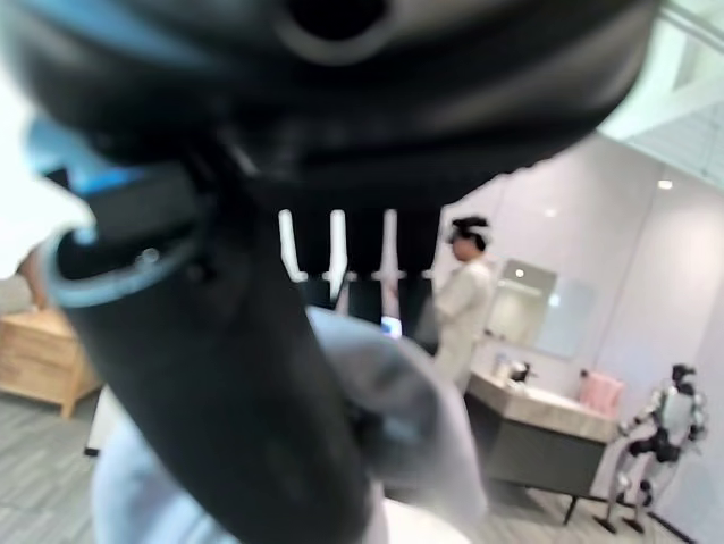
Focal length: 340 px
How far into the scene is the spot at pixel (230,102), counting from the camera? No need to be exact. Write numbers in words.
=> Five centimetres.
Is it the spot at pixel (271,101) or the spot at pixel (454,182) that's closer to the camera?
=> The spot at pixel (271,101).
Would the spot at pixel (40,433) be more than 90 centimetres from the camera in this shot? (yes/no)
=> Yes.
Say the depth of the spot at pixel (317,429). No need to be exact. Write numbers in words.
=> Seven centimetres.
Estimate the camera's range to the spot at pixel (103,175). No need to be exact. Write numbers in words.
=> Six centimetres.
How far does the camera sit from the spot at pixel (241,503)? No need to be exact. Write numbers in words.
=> Seven centimetres.
